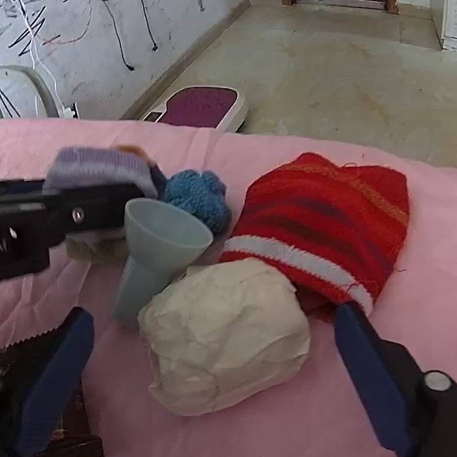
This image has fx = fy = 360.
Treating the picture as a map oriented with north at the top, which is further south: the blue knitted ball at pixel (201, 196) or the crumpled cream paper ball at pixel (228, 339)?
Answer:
The crumpled cream paper ball.
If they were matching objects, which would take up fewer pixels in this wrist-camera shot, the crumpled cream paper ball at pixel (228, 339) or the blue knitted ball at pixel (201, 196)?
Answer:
The blue knitted ball.
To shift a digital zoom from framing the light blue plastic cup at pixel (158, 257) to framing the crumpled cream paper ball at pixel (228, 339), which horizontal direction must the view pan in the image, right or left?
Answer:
Right.
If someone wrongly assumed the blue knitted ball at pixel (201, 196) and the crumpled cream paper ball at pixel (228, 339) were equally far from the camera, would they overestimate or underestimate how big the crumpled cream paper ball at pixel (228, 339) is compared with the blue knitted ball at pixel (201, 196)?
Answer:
Overestimate.
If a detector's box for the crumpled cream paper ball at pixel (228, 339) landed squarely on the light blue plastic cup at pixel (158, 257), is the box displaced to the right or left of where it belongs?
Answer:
Left.
